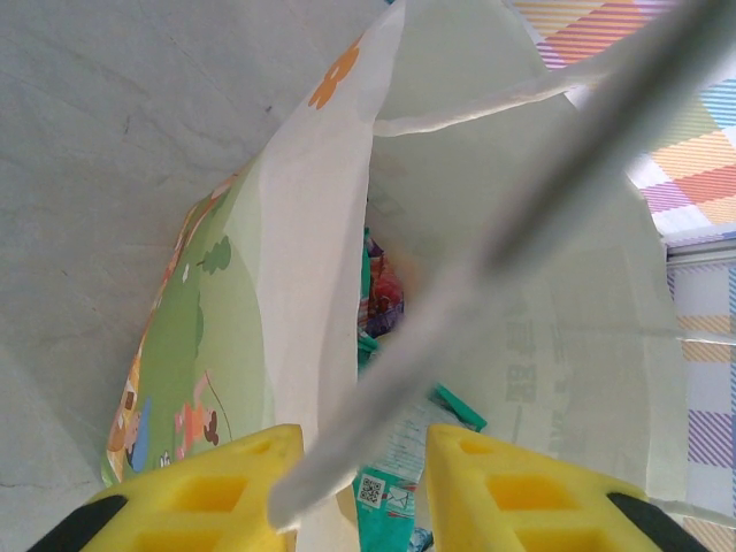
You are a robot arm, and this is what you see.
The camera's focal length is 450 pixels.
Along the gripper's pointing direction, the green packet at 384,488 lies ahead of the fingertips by 7 cm.
